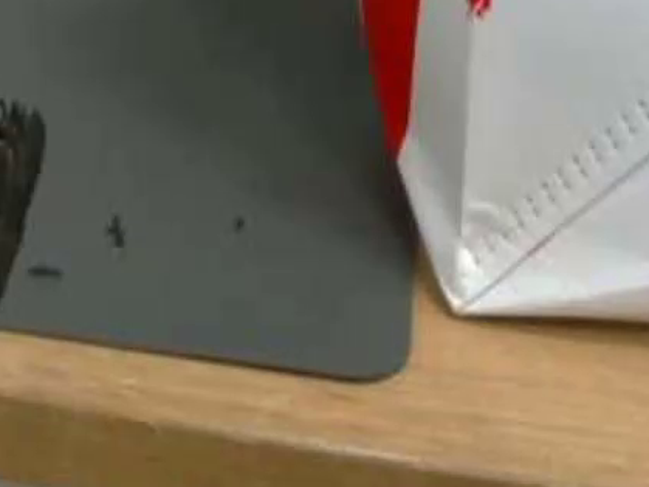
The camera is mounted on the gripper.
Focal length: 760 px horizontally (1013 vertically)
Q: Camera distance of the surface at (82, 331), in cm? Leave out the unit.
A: 27
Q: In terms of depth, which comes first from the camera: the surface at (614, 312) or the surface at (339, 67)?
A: surface at (614, 312)
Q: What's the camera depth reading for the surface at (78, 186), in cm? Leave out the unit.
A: 34
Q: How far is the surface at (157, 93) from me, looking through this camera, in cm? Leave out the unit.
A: 42
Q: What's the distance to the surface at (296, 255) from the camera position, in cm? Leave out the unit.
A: 31
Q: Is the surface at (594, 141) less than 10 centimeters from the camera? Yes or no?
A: no
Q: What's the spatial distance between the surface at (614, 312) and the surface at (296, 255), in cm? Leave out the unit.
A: 12
